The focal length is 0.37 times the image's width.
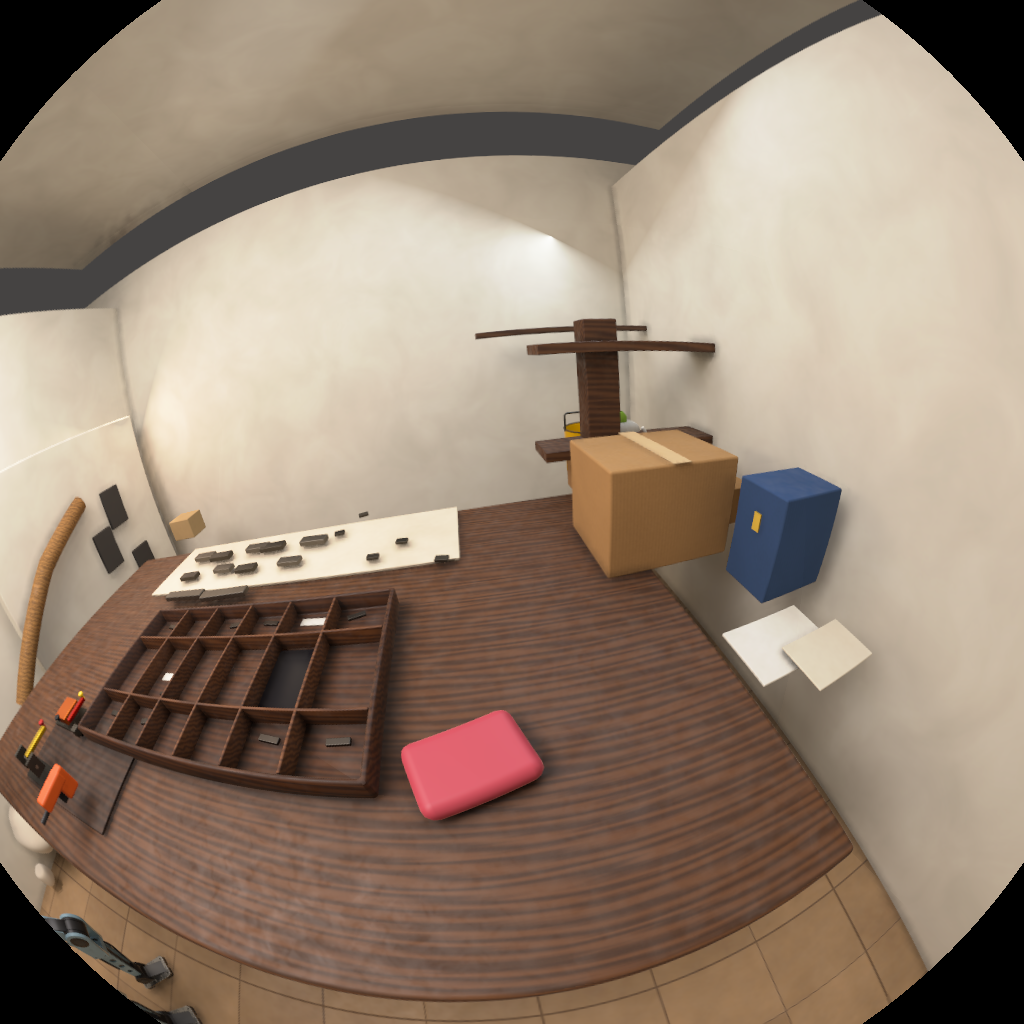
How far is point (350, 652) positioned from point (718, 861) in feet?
2.894

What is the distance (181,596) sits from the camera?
100.0 cm

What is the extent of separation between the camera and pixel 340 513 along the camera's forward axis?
2.217 m

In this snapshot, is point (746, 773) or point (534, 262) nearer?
point (746, 773)

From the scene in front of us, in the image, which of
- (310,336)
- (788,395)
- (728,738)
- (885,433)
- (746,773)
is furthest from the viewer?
(310,336)

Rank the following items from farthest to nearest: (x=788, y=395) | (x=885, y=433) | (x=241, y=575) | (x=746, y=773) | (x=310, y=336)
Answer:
(x=310, y=336), (x=241, y=575), (x=788, y=395), (x=885, y=433), (x=746, y=773)

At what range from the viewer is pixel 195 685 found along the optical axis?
670 millimetres

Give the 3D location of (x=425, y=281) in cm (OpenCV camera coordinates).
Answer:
(-47.5, -126.6, 174.9)

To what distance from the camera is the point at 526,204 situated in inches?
63.98

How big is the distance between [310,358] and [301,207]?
3.180 ft

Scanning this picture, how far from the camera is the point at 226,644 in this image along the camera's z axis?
2.609 feet

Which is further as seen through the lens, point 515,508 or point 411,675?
point 515,508

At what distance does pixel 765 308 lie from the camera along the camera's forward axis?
3.078 feet

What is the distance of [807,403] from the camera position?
2.890ft

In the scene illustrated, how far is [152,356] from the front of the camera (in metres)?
1.525

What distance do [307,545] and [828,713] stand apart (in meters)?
2.051

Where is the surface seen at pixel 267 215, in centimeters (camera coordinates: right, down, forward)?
(-144.5, -175.3, 137.2)

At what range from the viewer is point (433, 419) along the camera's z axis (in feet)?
6.826

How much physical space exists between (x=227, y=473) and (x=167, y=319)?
118.2cm

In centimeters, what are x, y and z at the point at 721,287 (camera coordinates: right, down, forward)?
(82.0, -87.9, 111.9)

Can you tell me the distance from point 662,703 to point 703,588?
1.245 metres

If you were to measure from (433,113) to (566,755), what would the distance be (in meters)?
2.943
